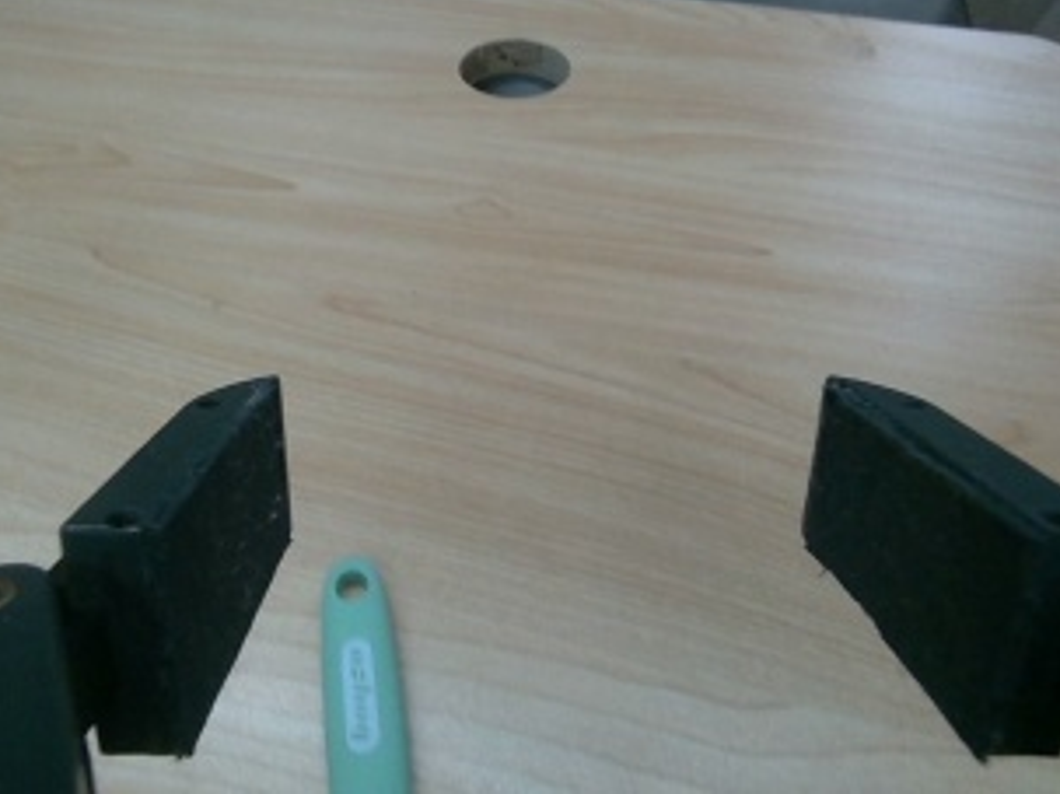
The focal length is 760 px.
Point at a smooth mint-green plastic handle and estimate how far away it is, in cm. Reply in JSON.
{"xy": [358, 655], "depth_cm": 16.9}
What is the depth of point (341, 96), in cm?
33.0
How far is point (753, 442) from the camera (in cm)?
21.5
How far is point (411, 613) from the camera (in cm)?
18.6
